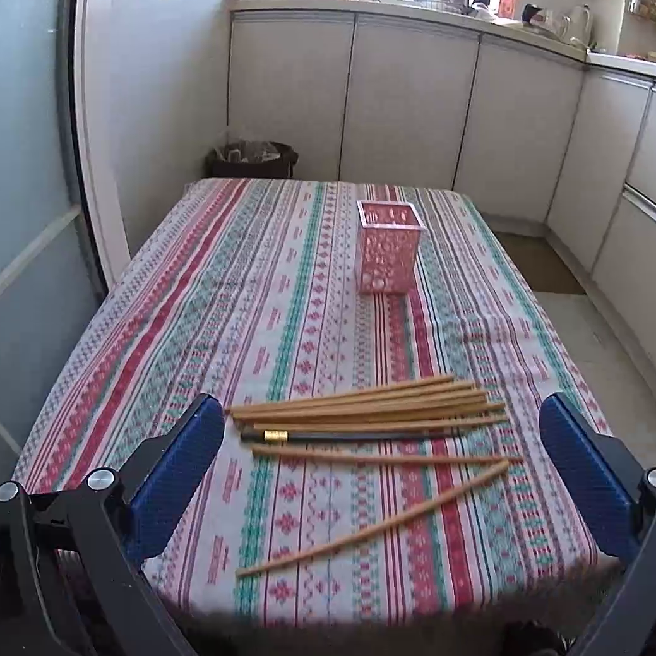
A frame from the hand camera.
- pink perforated holder (x, y): (387, 247)
